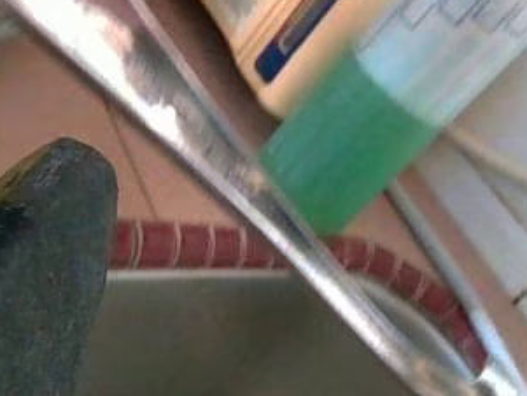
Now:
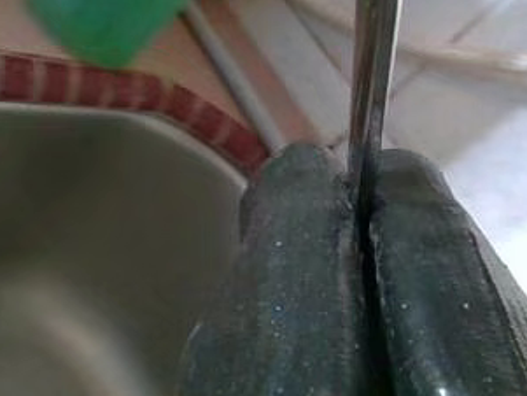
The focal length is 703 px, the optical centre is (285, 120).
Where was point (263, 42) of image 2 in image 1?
[443, 199]
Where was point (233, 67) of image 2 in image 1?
[423, 227]
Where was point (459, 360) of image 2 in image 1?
on the gripper
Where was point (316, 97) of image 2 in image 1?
[497, 252]
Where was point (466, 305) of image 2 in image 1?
on the gripper
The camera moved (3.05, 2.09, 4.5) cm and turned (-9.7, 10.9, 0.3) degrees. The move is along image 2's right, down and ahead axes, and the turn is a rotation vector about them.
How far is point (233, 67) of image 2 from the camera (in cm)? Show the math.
Match in image 1: (423, 227)
Lens distortion: small
With the camera's turn undone = (423, 227) rotated by (9.7, -10.9, -0.3) degrees = (287, 106)
Parallax in x = 287 - 233 = 54 px
Pixels from centre = 287 - 285 = 2 px
Depth = (focal length * move right - pixels from centre * move ahead) / parallax = (703 * 3.05 - 2 * 4.5) / 54 = (2144.15 - 9) / 54 = 2135.15 / 54 = 39.5 cm
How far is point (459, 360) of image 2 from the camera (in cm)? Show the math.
Match in image 1: it moves with the camera, so can't triangulate
Estimated depth: about 5.8 cm
